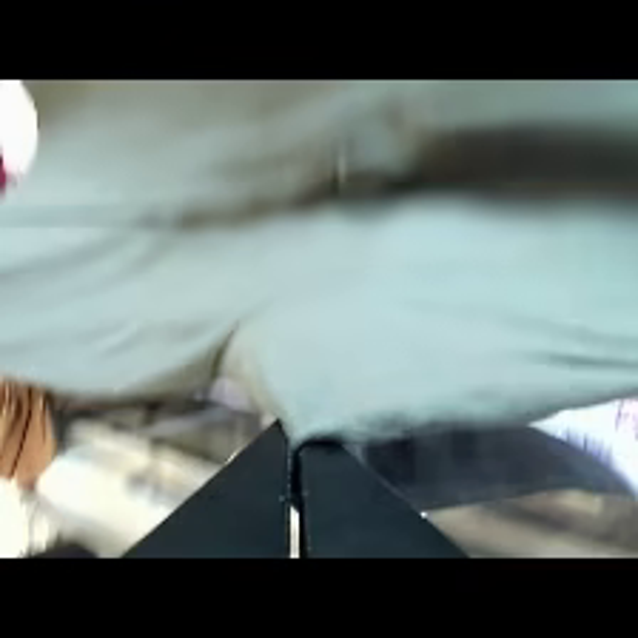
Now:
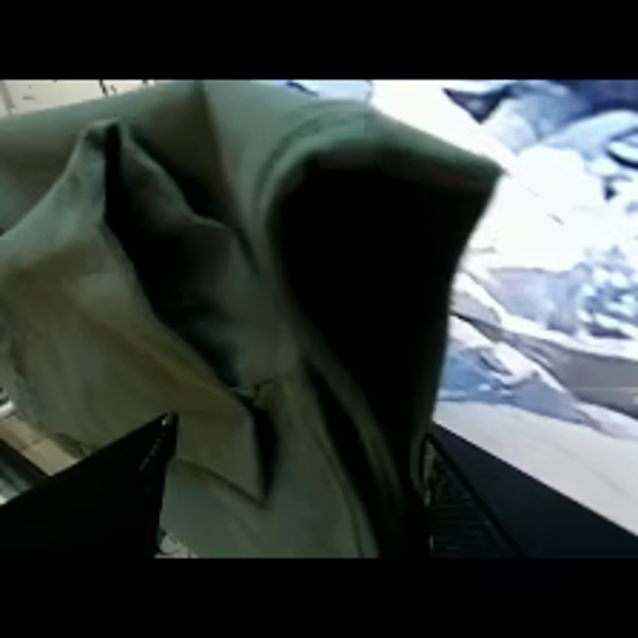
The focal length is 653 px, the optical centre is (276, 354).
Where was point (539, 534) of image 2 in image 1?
on the gripper
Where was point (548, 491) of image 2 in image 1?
on the gripper
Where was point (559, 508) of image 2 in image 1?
on the gripper
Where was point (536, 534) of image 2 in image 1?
on the gripper
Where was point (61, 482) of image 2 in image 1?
on the gripper
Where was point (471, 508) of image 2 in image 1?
on the gripper
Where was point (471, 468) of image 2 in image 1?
on the gripper
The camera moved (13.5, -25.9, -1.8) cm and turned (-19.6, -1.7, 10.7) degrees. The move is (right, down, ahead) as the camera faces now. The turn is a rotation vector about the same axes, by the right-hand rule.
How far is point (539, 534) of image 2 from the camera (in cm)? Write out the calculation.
In image 1: it moves with the camera, so can't triangulate
Depth by eye ≈ 10.6 cm
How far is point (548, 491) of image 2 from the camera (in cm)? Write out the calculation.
In image 1: it moves with the camera, so can't triangulate
Depth by eye ≈ 12.2 cm
